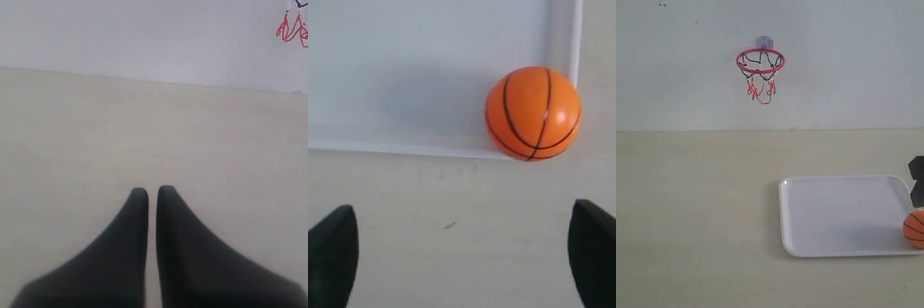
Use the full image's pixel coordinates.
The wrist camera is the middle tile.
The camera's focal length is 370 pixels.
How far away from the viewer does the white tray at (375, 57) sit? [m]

Its depth is about 0.285 m.

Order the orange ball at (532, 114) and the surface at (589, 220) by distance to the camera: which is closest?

It looks like the surface at (589, 220) is nearer.

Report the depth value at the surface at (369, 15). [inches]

It's about 11.3 in away.

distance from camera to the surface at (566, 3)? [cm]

25.9 cm.

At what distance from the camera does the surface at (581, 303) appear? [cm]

26.1 cm, roughly.

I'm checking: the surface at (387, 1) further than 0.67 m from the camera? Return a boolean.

False

